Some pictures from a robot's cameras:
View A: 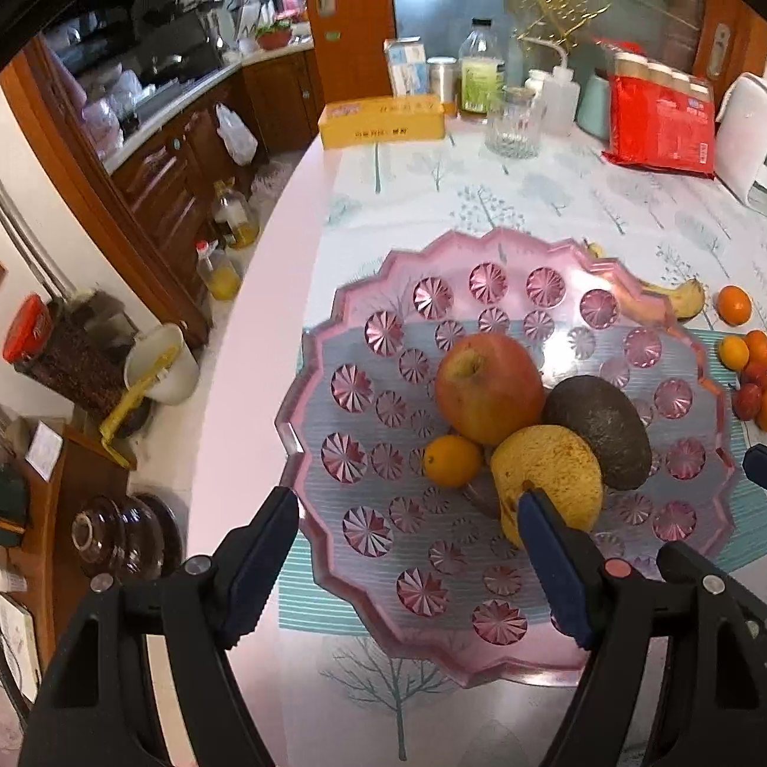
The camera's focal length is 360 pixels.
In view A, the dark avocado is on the right.
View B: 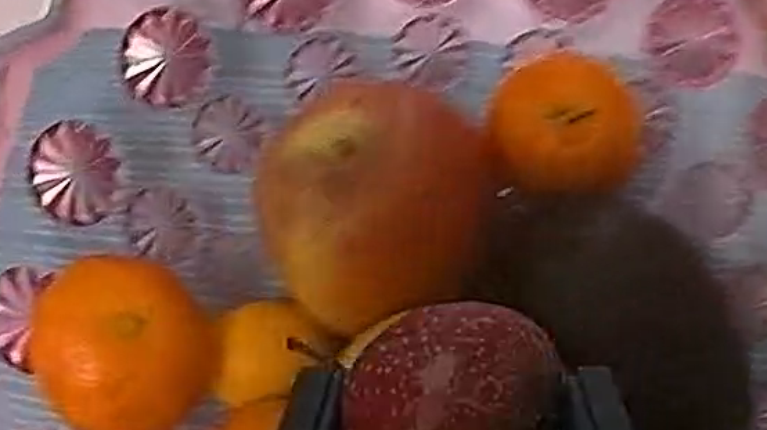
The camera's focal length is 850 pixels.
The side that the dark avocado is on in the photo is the right.
